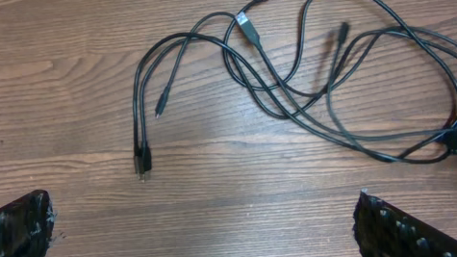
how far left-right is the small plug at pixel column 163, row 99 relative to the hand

5.6 cm left

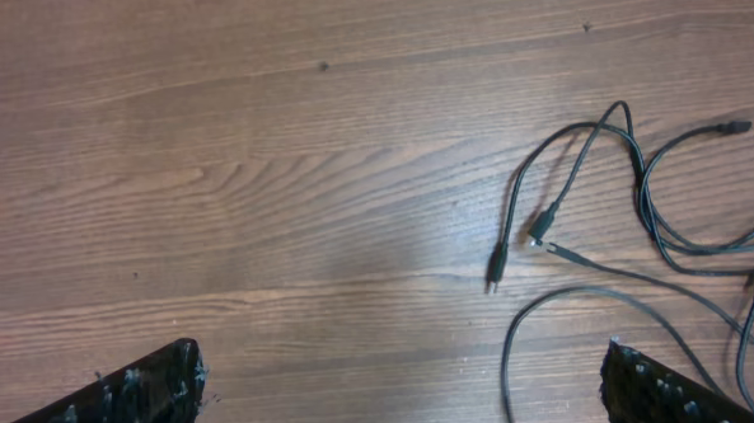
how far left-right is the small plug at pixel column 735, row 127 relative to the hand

31.2 cm right

